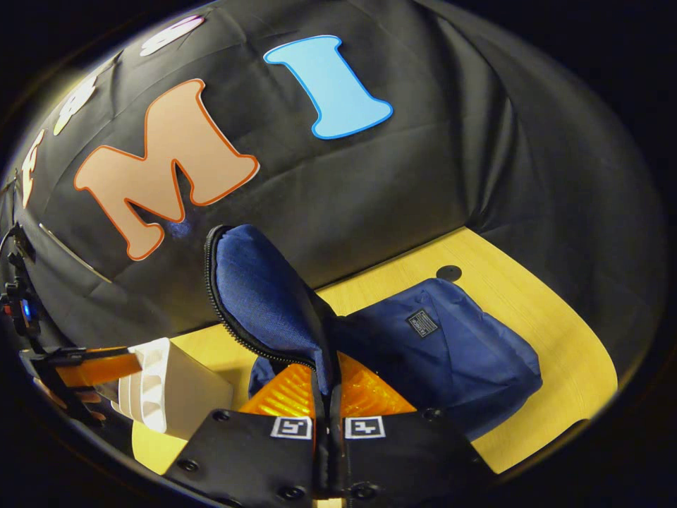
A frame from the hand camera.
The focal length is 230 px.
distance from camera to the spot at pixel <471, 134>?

33.9 centimeters

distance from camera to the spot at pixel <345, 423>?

6.0 centimeters

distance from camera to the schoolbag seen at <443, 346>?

25.2 centimeters

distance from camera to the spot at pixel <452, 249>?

43.6 centimeters

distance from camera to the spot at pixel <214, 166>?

31.3 centimeters

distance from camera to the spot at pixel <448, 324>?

27.6 centimeters

